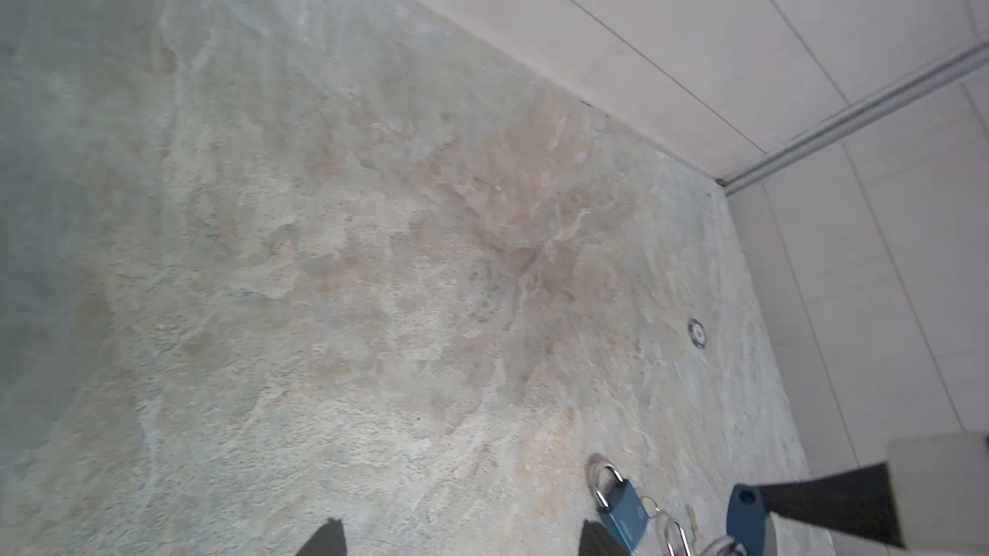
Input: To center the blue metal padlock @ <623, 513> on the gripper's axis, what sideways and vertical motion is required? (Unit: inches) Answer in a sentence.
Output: The sideways and vertical offset from the gripper's axis to the blue metal padlock @ <623, 513> is 5.8 in right and 8.3 in down.
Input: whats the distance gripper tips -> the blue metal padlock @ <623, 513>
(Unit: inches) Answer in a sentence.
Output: The fingertips are 12.2 in from the blue metal padlock @ <623, 513>.
